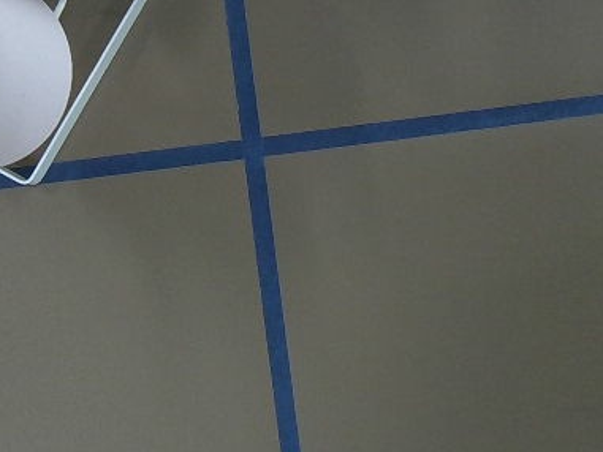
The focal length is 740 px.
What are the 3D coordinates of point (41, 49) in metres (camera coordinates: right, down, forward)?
(-0.094, -0.064, 0.262)

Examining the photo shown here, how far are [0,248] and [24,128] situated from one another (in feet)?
0.410

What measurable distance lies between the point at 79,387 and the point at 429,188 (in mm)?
204

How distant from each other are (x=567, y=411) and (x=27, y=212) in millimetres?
292

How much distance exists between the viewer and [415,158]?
0.374 meters

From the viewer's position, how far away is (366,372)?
1.240 feet

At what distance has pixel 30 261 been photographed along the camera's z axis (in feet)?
1.213

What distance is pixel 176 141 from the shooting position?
370 millimetres

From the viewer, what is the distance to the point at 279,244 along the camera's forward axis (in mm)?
374

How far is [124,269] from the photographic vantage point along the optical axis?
1.219ft

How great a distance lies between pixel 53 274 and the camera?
14.59 inches

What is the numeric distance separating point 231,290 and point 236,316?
0.046 feet

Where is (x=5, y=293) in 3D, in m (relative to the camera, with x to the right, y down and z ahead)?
(-0.150, 0.034, 0.370)

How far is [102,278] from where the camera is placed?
37.1cm

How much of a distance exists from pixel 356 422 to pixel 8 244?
0.199 m

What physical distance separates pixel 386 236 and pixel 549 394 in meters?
0.116

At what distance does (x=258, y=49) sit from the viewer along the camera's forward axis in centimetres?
37.0

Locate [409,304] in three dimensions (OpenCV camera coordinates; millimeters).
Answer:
(55, 40, 377)
